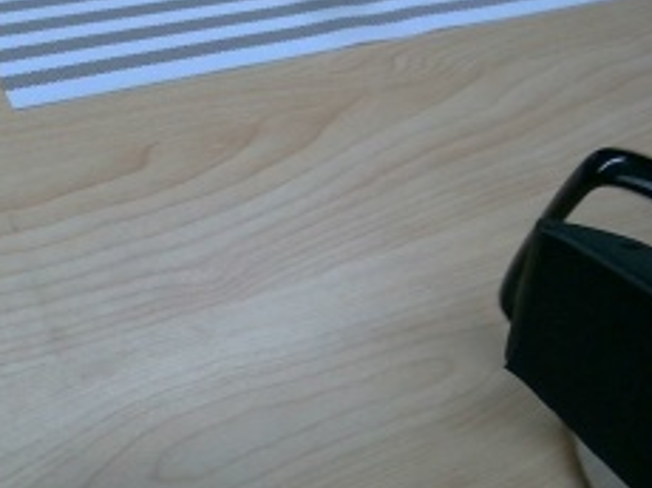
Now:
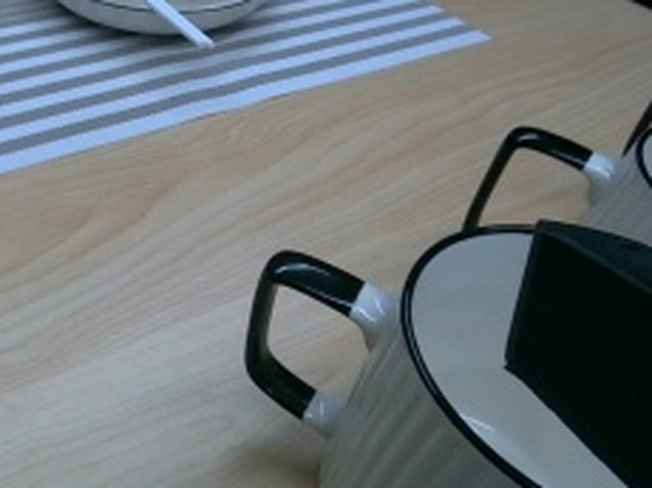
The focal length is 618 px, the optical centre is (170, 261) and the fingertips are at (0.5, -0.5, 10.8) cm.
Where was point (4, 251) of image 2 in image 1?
[165, 162]
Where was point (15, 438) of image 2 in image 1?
[207, 364]
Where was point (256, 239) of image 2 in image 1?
[444, 173]
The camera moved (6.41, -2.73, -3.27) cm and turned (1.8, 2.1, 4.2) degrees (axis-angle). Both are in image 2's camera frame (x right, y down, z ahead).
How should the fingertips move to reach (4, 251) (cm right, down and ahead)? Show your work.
In image 1: (165, 162)
Lens distortion: small
With the camera's turn undone = (165, 162) rotated by (-1.8, -2.1, -4.2) degrees = (136, 183)
Parallax in x = 136 - 4 = 132 px
Pixels from centre = 136 - 170 = -34 px
Depth = (focal length * move right - pixels from centre * move ahead) / parallax = (618 * 6.41 - (-34) * (-3.27)) / 132 = (3961.38 - 111.18) / 132 = 3850.2 / 132 = 29.2 cm
Right of the camera = (x - centre x) * depth / focal length = (4 - 170) * 29.2 / 618 = -7.8 cm
Down from the camera = (y - centre y) * depth / focal length = (251 - 261) * 29.2 / 618 = -0.5 cm
Offset = (right, down, depth) - fingertips = (-7.8, -0.5, 29.2) - (0.5, -0.5, 10.8) = (-8.3, 0.0, 18.4) cm
Would the fingertips close on that exact spot? no
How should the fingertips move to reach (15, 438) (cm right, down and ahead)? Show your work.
In image 1: (207, 364)
Lens distortion: small
With the camera's turn undone = (207, 364) rotated by (-1.8, -2.1, -4.2) degrees = (193, 382)
Parallax in x = 193 - 15 = 178 px
Pixels from centre = 193 - 170 = 23 px
Depth = (focal length * move right - pixels from centre * move ahead) / parallax = (618 * 6.41 - 23 * (-3.27)) / 178 = (3961.38 - (-75.21)) / 178 = 4036.59 / 178 = 22.7 cm
Right of the camera = (x - centre x) * depth / focal length = (15 - 170) * 22.7 / 618 = -5.7 cm
Down from the camera = (y - centre y) * depth / focal length = (438 - 261) * 22.7 / 618 = 6.5 cm
Offset = (right, down, depth) - fingertips = (-5.7, 6.5, 22.7) - (0.5, -0.5, 10.8) = (-6.2, 7.0, 11.9) cm
Would the fingertips close on that exact spot? no
